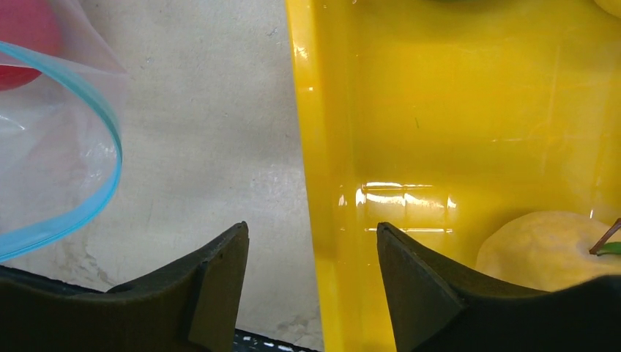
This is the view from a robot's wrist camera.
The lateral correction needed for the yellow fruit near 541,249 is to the right.
